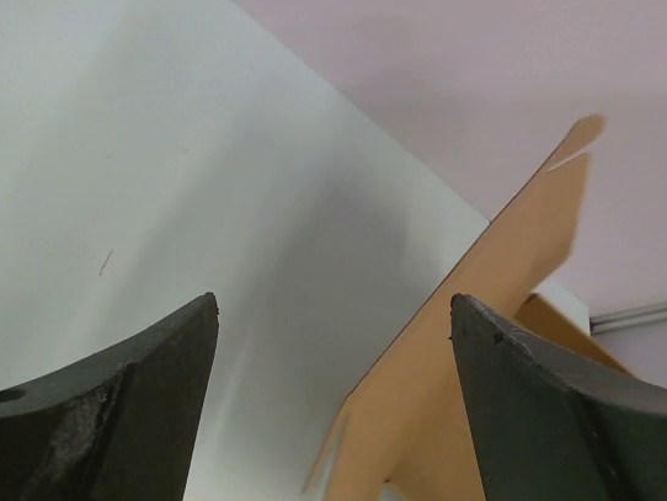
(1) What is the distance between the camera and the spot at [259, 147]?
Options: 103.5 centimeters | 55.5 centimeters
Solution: 55.5 centimeters
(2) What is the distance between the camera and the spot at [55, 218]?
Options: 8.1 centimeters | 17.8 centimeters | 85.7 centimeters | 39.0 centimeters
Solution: 39.0 centimeters
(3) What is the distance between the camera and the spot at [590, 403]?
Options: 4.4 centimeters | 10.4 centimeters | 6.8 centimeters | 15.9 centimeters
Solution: 6.8 centimeters
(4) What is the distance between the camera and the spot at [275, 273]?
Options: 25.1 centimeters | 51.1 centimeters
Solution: 51.1 centimeters
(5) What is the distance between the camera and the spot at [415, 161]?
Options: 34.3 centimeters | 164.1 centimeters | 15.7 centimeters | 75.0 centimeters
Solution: 75.0 centimeters
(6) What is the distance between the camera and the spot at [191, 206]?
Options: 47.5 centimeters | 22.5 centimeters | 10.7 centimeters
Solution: 47.5 centimeters
